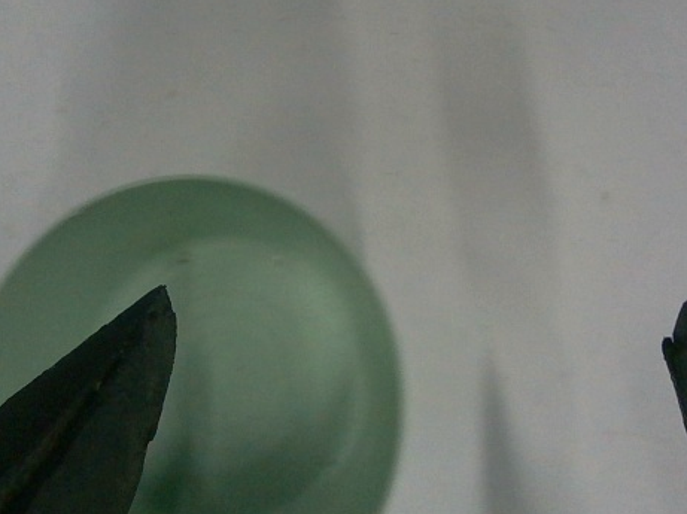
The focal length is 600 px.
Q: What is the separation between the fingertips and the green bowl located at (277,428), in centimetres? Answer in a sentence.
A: Right now, the green bowl located at (277,428) is 11.2 centimetres from the gripper tips.
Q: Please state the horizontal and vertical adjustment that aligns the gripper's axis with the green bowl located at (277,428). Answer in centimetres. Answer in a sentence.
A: To center the green bowl located at (277,428) on the tool axis, the gripper moves 3.8 centimetres left and 9.4 centimetres down.
